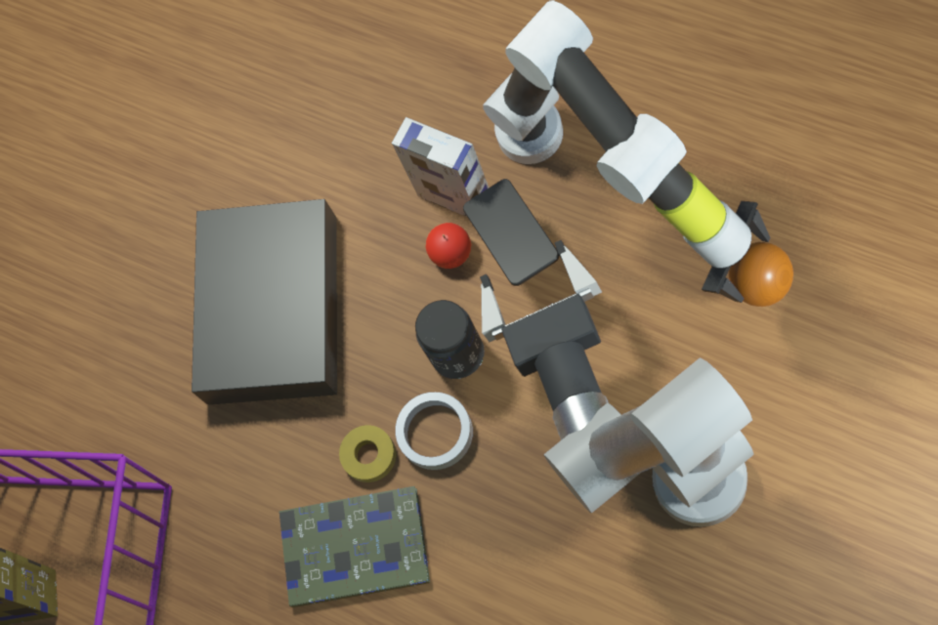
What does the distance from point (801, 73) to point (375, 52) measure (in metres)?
0.597

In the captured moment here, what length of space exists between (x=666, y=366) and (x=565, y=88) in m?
0.434

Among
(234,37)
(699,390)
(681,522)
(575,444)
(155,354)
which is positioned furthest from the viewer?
(234,37)

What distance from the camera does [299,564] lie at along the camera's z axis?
1.998 metres

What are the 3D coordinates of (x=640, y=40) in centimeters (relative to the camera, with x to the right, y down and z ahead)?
(23.8, -37.7, 217.5)

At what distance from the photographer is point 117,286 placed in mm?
2184

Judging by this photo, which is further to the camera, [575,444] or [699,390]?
[575,444]

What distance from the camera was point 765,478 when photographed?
195.2 cm

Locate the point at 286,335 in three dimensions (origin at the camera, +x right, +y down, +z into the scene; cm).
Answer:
(-23.8, 3.0, 204.7)

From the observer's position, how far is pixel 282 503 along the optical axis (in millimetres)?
2044

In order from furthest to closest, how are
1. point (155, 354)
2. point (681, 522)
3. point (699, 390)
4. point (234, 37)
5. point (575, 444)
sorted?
point (234, 37)
point (155, 354)
point (681, 522)
point (575, 444)
point (699, 390)

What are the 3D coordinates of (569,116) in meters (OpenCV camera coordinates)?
(0.138, -0.269, 2.155)

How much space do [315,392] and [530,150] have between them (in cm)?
43.3

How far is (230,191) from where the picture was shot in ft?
7.228

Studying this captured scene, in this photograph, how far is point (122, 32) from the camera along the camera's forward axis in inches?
91.23

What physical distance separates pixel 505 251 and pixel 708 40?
1.466 ft

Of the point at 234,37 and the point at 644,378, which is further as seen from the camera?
the point at 234,37

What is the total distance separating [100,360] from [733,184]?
0.892m

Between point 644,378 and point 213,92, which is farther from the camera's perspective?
point 213,92

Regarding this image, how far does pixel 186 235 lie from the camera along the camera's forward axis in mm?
2192

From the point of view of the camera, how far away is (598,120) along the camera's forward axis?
69.07 inches

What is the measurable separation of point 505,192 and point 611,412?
14.47 inches

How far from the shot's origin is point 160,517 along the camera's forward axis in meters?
2.056
